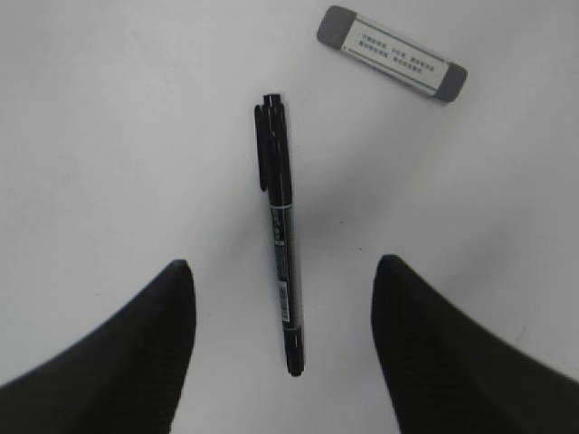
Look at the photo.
Q1. Is the target, the eraser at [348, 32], left or right of where the fingers are?
A: right
B: left
A1. A

Q2. Looking at the image, how far left or right of the fingertips is the pen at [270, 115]? (in millimetres)
A2. left by 6 millimetres

Q3. How far should the end effector advance along its axis to be level with the eraser?
A: 176 millimetres
B: 322 millimetres
C: 96 millimetres
A3. C

Q4. What up/down adjustment of the end effector, in its own frame, centers it on the pen?
A: down by 28 millimetres
B: up by 28 millimetres
A4. B

Q5. In gripper-forward terms, how far away is the pen from the tips?
A: 89 millimetres
B: 162 millimetres
C: 294 millimetres
D: 49 millimetres
A5. A

Q6. In this camera frame, is the eraser above or below where the gripper is pointing, i.e. should it move up or down?
A: down
B: up
A6. B

